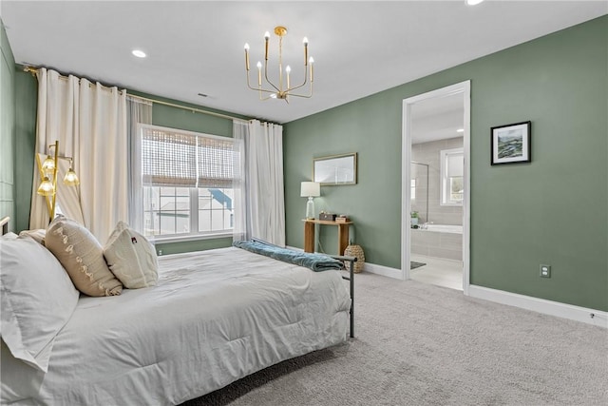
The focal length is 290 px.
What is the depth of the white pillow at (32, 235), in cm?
155.5
